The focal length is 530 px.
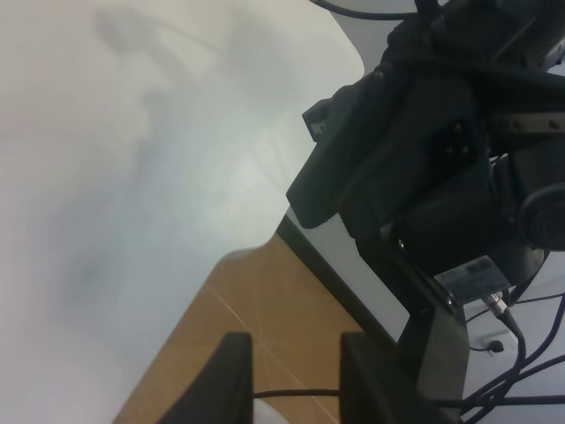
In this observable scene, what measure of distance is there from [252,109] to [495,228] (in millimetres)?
211

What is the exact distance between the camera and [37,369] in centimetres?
22.8

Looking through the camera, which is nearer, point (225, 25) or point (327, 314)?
point (225, 25)

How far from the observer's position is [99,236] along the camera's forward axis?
0.28m

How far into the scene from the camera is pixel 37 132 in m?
0.28

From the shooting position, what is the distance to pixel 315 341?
1596 millimetres

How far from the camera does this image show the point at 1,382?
0.22m

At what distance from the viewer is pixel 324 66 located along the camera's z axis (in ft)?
1.84

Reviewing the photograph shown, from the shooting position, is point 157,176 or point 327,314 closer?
point 157,176

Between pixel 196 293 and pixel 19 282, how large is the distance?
94 mm

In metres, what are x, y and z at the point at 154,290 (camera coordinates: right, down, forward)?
(-0.070, 0.040, 0.286)

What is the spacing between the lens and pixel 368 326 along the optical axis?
1.76 m

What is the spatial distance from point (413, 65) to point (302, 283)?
1.46m

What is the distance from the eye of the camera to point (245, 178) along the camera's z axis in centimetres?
38.6

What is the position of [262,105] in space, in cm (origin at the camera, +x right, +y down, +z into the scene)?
(-2.0, -9.1, 44.5)

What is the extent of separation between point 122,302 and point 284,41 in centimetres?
33.7

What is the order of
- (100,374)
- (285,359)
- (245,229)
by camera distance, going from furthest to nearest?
1. (285,359)
2. (245,229)
3. (100,374)
